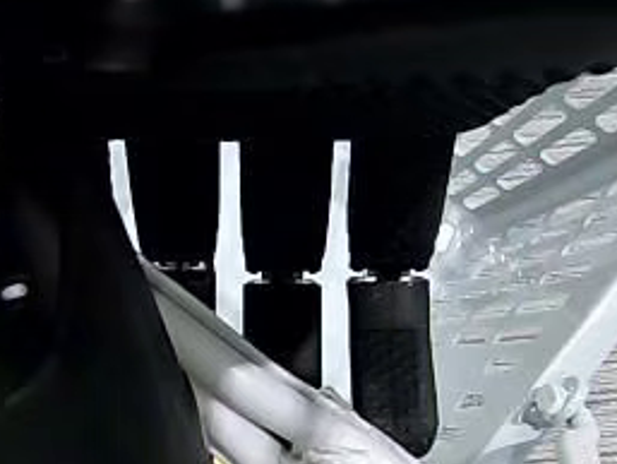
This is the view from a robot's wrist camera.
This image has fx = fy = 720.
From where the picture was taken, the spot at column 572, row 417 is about 0.20 m away.
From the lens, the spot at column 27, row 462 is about 0.06 m away.
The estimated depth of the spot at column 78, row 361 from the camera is 0.06 m.
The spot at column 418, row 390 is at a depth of 0.12 m.
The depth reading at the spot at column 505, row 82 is 0.07 m.
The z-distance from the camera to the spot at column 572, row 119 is 0.30 m.
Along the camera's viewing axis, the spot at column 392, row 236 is 0.12 m out.
